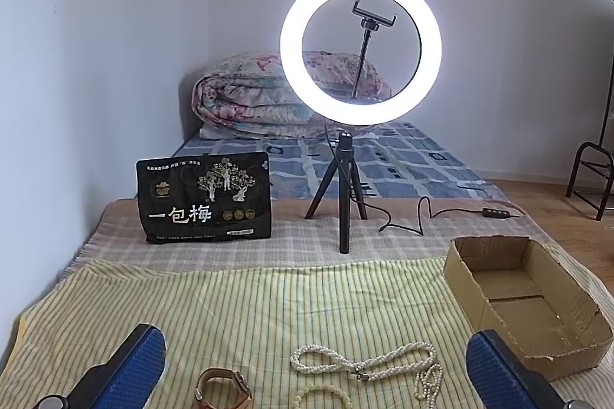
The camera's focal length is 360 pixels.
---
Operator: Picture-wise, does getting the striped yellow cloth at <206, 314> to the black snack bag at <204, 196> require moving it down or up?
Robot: Up.
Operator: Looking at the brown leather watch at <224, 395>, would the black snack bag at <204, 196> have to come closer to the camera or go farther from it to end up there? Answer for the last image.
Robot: Closer.
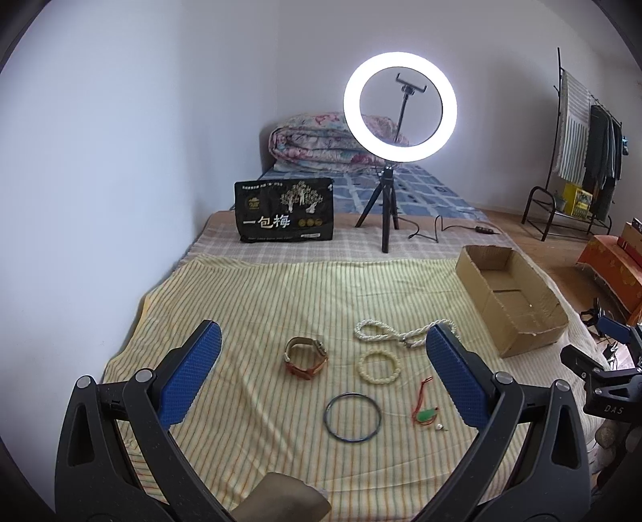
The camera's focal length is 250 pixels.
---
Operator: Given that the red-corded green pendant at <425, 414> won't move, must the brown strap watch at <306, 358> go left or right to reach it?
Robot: Right.
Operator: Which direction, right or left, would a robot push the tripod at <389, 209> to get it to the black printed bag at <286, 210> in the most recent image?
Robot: Left.
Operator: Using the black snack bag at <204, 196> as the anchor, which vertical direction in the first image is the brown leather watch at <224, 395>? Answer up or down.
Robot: Down.
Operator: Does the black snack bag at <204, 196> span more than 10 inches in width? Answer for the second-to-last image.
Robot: No.
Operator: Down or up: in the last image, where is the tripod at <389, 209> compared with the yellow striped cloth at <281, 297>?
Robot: Up.
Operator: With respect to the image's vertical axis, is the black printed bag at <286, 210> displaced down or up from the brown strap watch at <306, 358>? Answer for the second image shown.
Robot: Up.
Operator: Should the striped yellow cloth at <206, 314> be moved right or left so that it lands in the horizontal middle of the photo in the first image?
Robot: Right.
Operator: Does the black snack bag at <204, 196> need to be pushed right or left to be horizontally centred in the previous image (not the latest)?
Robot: Right.
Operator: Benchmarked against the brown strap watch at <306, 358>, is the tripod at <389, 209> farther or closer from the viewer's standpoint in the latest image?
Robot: Farther.
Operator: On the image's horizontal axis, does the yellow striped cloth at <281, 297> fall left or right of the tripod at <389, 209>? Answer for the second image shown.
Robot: Left.
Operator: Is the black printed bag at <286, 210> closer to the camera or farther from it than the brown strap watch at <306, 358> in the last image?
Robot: Farther.
